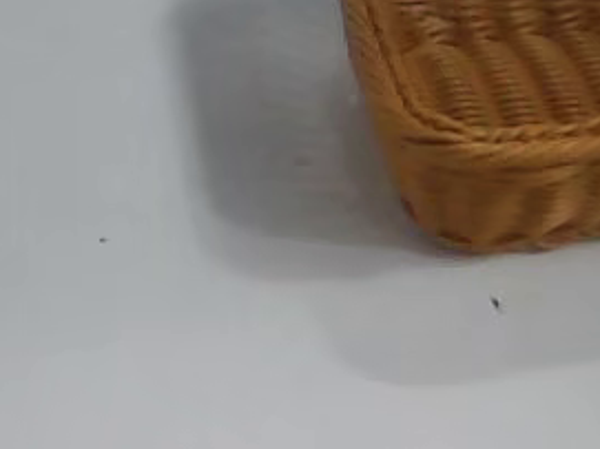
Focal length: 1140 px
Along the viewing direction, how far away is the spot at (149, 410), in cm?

About 38.3 centimetres.

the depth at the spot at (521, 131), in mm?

About 362 millimetres.

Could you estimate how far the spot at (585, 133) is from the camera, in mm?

About 361 millimetres.

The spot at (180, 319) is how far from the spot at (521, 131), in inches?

About 5.4 inches.

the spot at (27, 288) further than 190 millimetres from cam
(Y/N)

Y.

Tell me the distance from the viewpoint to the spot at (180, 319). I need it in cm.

About 40.9 centimetres.

